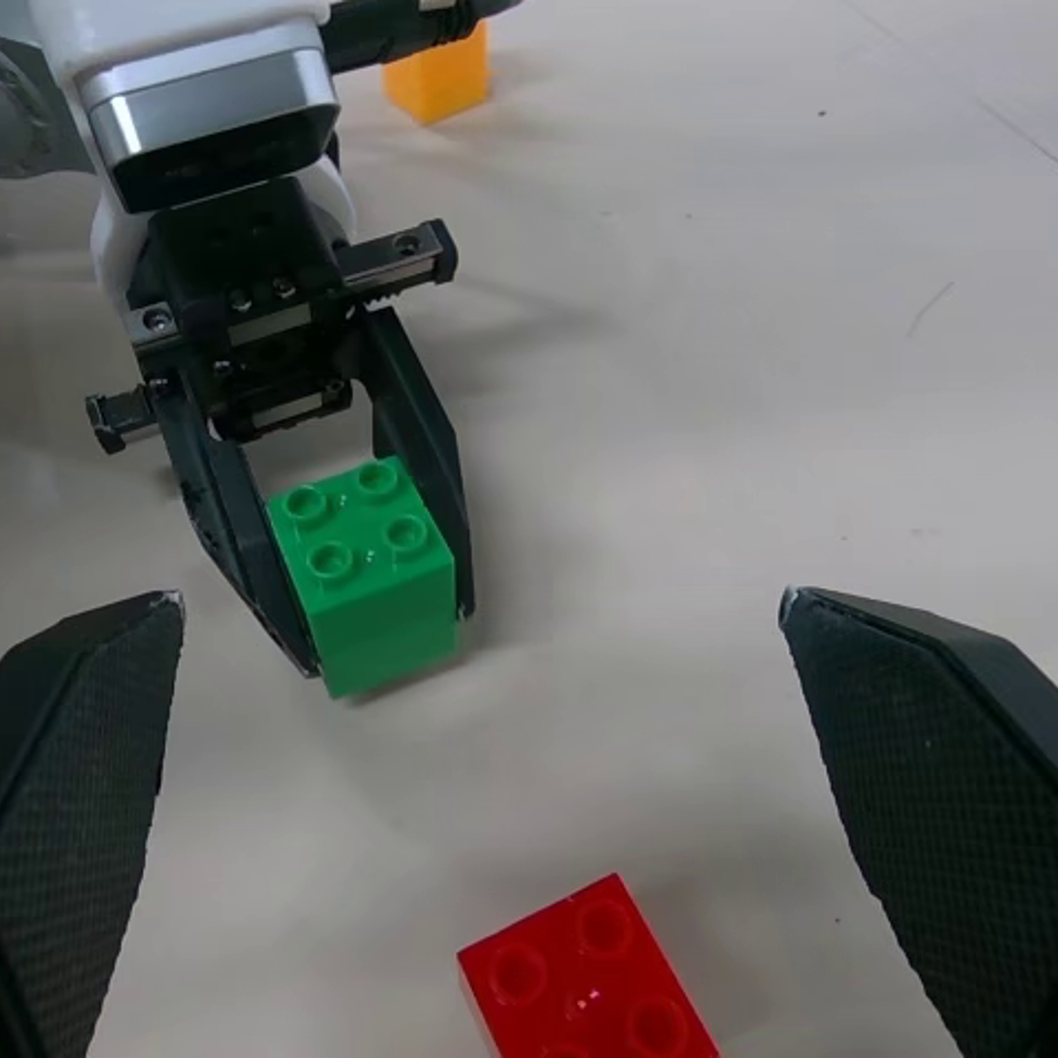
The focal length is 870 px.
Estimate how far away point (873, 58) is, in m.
0.335
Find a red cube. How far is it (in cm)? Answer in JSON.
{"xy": [571, 981], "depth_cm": 13.4}
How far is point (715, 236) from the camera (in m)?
0.278
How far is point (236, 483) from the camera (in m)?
0.184
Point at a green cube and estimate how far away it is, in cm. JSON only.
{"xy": [371, 563], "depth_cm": 16.9}
